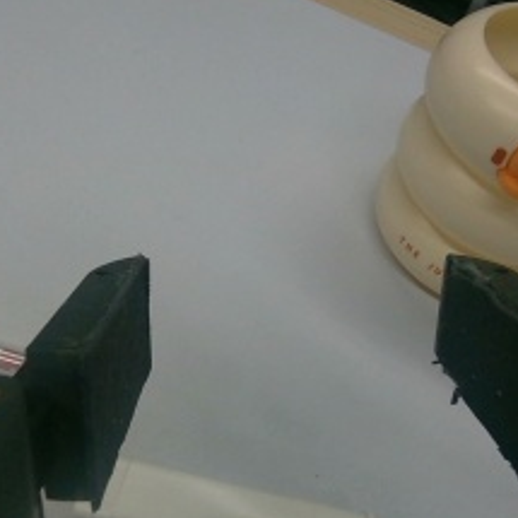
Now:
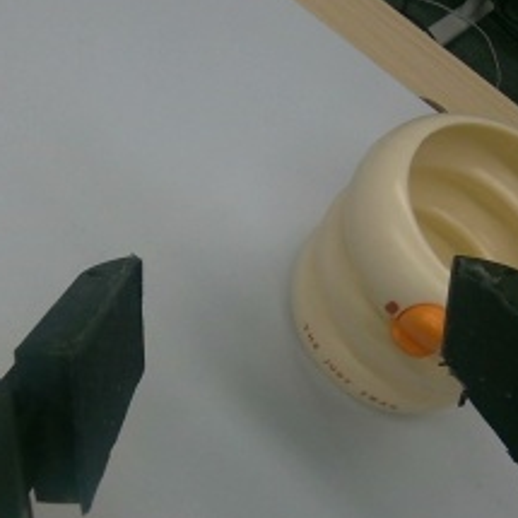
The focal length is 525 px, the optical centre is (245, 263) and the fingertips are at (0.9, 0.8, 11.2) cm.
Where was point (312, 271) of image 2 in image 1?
[396, 184]
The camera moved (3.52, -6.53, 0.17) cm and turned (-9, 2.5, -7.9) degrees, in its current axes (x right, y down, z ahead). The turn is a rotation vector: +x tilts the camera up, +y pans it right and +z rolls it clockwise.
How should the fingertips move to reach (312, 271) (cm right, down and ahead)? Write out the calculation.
Same point in image 1: (396, 184)
Lens distortion: small
With the camera's turn undone = (396, 184) rotated by (9, -2.5, 7.9) degrees = (391, 119)
Disparity in y = 119 - 271 = -152 px
Pixels from centre = 119 - 263 = -144 px
Depth = (focal length * move down - pixels from centre * move ahead) / disparity = (525 * (-6.53) - (-144) * 0.17) / (-152) = (-3428.25 - (-24.48)) / (-152) = -3403.77 / (-152) = 22.4 cm
Right of the camera = (x - centre x) * depth / focal length = (312 - 245) * 22.4 / 525 = 2.9 cm
Down from the camera = (y - centre y) * depth / focal length = (271 - 263) * 22.4 / 525 = 0.3 cm
From the fingertips = (right, down, depth) - fingertips = (2.9, 0.3, 22.4) - (0.9, 0.8, 11.2) = (2.0, -0.5, 11.2) cm
Between the fingers? no
